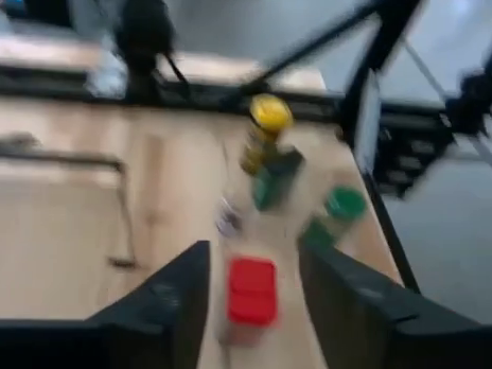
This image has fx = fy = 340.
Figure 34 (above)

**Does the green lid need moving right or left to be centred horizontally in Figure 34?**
left

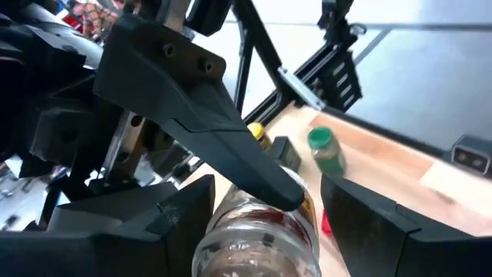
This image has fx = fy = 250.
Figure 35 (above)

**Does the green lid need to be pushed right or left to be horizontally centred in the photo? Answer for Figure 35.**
left

